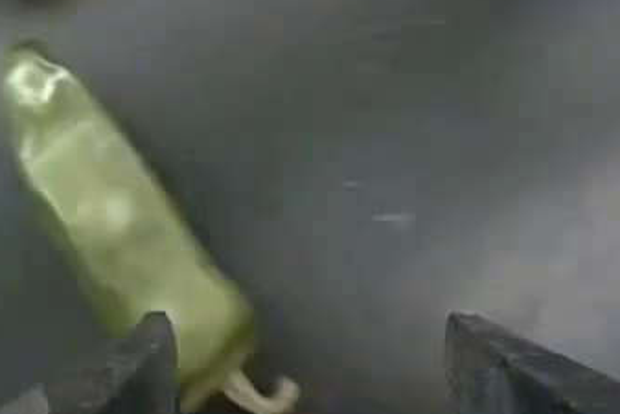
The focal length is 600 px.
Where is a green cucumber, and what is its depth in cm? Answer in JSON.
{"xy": [122, 236], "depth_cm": 15.4}
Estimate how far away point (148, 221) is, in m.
0.155
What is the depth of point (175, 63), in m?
0.198
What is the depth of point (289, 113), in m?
0.193
